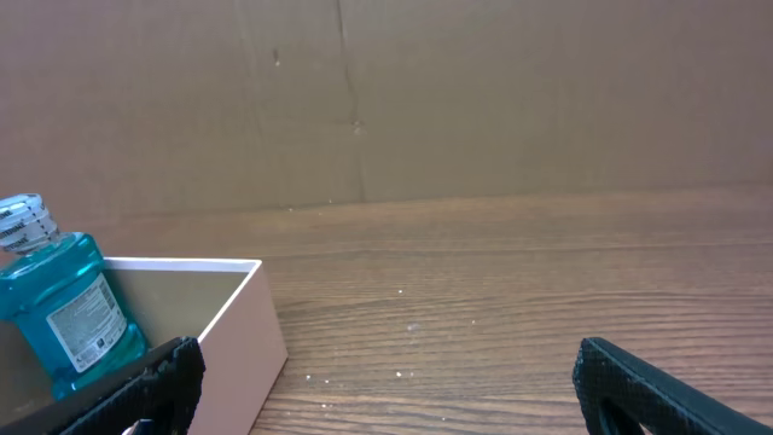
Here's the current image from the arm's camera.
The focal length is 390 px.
I want to know the distance between the gripper fingertips and the blue mouthwash bottle. 0.309 m
How far does the TCP still need to travel forward to reach the level of the box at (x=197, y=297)? 0.205 m
How far left or right of the fingertips is the box? Left 0.162 m
